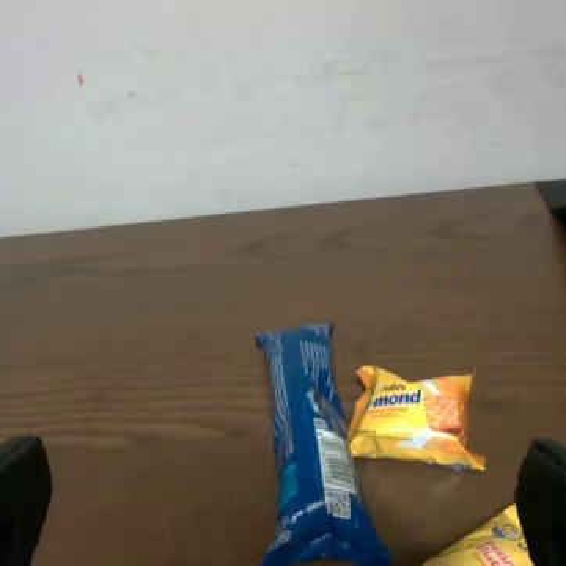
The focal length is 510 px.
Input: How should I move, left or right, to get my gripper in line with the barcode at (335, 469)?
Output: right
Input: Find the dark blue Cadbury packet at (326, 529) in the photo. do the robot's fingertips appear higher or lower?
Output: higher
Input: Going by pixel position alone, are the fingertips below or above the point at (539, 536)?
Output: above
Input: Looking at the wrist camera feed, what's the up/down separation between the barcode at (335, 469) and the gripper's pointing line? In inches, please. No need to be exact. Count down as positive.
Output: +4
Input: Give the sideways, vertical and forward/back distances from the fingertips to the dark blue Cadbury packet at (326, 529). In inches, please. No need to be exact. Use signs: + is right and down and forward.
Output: [+1, +5, +3]
